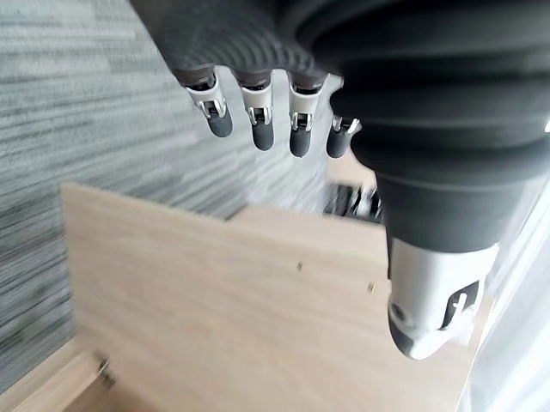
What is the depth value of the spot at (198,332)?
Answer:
Estimated at 44.8 cm.
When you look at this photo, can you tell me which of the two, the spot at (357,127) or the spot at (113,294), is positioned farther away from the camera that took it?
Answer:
It's the spot at (113,294).
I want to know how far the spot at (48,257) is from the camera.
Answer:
Approximately 57.2 cm.
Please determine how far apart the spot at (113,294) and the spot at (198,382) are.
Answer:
Approximately 23.1 cm.
